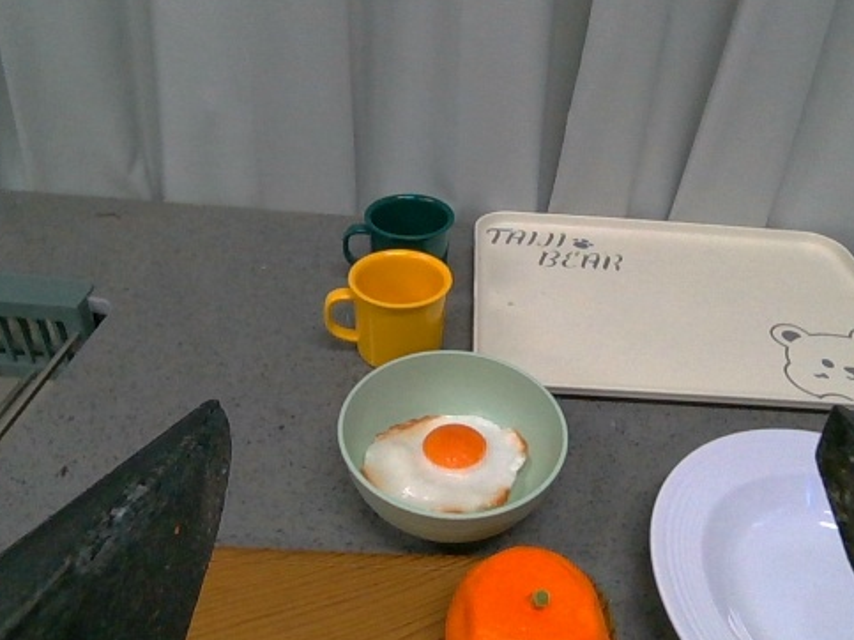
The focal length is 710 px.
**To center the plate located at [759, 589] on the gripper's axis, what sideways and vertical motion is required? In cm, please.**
Move 16.0 cm to the right and 26.7 cm down.

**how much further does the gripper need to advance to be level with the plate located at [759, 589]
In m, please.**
Looks like 0.176 m.

